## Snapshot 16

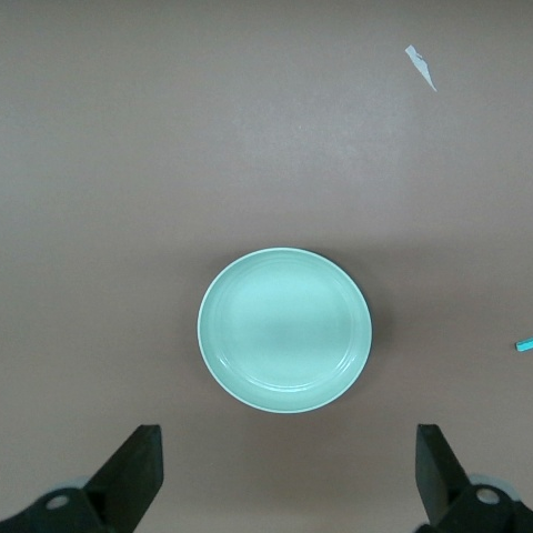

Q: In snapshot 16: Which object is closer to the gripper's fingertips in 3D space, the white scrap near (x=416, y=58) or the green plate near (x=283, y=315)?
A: green plate
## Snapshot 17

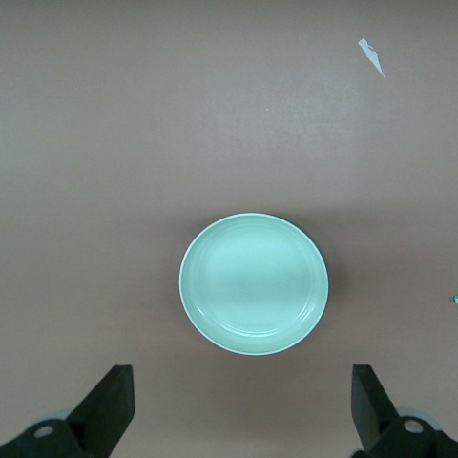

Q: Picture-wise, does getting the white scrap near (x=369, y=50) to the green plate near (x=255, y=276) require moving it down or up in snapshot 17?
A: down
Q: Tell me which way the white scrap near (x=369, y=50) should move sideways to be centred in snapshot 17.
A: left
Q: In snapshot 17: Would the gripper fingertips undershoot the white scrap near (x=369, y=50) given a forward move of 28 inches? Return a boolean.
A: false
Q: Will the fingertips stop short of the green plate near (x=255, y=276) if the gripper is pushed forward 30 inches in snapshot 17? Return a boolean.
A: false
